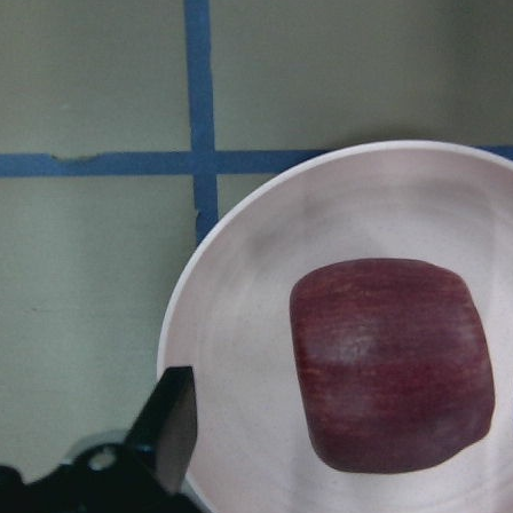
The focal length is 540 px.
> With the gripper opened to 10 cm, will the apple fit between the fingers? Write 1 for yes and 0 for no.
1
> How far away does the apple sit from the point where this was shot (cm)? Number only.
16.2
